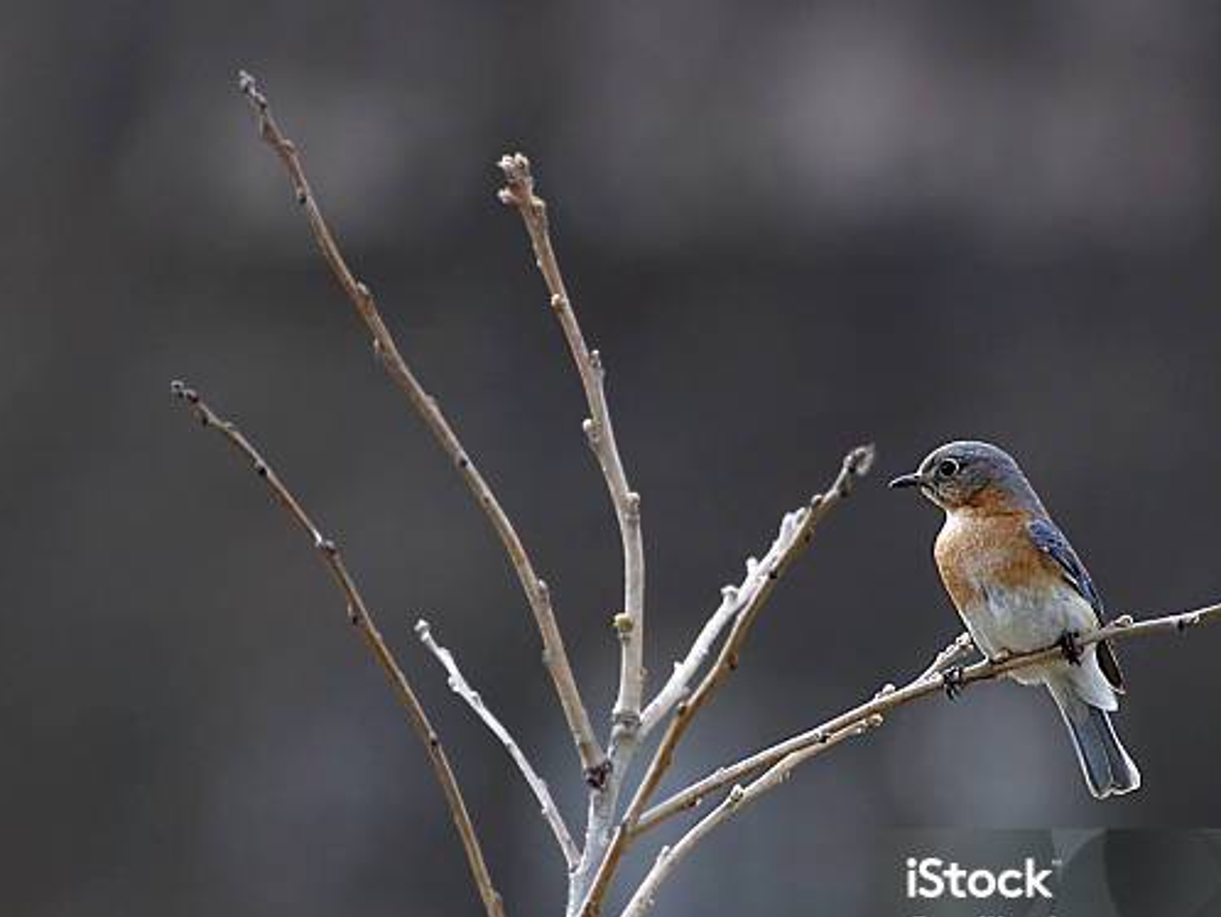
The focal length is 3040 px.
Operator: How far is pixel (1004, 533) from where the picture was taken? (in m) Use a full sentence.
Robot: Measured from the camera, pixel (1004, 533) is 1.24 m away.
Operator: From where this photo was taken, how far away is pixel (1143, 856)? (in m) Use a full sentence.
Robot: Along the camera's viewing axis, pixel (1143, 856) is 1.71 m out.
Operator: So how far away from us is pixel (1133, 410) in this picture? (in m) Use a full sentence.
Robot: Looking through the camera, pixel (1133, 410) is about 1.81 m away.
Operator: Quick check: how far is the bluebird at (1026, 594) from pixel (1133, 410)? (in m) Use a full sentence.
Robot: The vector from the bluebird at (1026, 594) to pixel (1133, 410) has a length of 0.60 m.
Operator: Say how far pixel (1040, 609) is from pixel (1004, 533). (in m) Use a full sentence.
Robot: The direct distance between pixel (1040, 609) and pixel (1004, 533) works out to 0.03 m.
